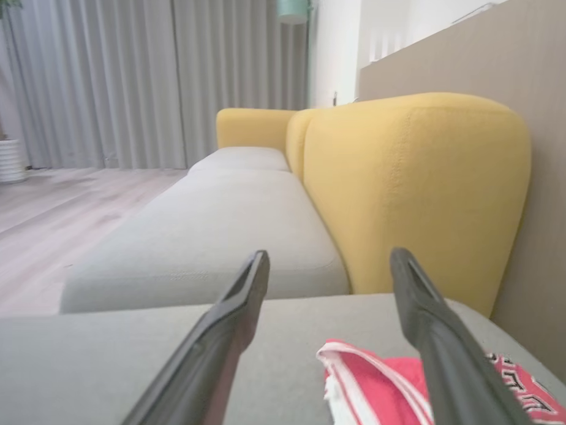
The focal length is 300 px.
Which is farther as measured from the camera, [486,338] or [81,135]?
[81,135]

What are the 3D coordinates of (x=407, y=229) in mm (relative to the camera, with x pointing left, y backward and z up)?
(-227, -526, -31)

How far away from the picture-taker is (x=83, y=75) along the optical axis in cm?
347.5

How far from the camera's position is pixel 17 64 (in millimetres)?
3380

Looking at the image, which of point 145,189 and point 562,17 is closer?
point 562,17

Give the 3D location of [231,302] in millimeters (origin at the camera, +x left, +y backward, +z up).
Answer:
(14, -85, -25)

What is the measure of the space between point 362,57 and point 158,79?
2586mm

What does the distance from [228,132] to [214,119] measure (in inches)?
36.45

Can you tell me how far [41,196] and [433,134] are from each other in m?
2.947

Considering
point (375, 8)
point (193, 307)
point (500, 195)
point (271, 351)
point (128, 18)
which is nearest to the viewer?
point (271, 351)

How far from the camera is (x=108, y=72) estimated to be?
348.8 centimetres

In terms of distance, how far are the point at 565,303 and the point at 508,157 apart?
0.924ft

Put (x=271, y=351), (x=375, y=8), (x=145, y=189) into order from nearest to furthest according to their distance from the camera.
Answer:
(x=271, y=351) → (x=375, y=8) → (x=145, y=189)

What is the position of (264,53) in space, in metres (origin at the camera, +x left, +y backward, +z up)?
(0.195, -3.527, 1.766)

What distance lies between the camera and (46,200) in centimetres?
244.8

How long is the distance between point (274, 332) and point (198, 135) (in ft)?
12.073

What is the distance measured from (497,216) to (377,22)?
5.235 feet

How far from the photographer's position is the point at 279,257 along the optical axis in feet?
2.096

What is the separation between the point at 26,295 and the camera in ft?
3.877

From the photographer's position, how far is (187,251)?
65.2 centimetres

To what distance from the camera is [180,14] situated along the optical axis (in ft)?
11.030

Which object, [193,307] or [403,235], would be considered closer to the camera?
[193,307]

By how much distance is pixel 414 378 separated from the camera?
0.235 metres
